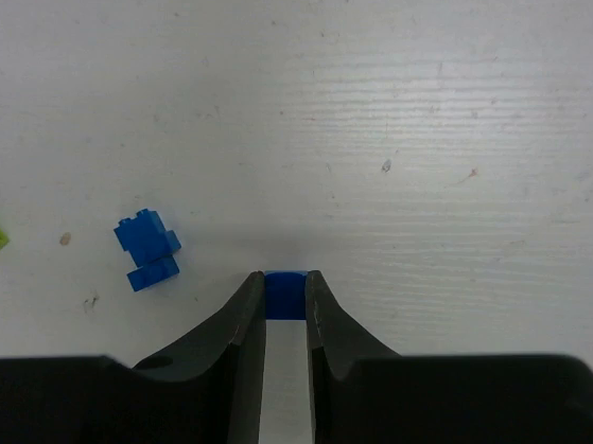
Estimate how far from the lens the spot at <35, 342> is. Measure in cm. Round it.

About 17 cm.

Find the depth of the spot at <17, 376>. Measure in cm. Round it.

About 3 cm.

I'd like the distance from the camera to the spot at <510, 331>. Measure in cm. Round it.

About 16 cm.

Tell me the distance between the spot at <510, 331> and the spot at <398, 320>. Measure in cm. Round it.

About 4 cm.

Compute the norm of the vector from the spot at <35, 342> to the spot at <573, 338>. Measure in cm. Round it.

About 21 cm.

